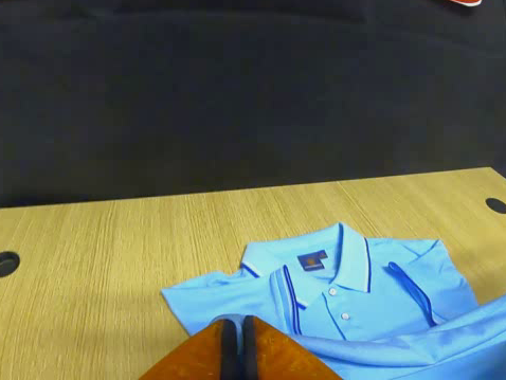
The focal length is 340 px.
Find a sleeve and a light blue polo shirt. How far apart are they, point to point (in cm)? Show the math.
Sleeve: pixel (219, 294), depth ≈ 36.4 cm
Light blue polo shirt: pixel (369, 297), depth ≈ 36.3 cm
Difference across the image ≈ 17.8 cm
Depth difference = 36.4 - 36.3 = 0.1 cm
Total distance = sqrt(difference across the image^2 + depth difference^2) = sqrt(17.8^2 + 0.1^2) = 17.8 cm
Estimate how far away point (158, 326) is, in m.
0.332
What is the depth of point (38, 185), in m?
0.488
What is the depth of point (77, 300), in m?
0.354
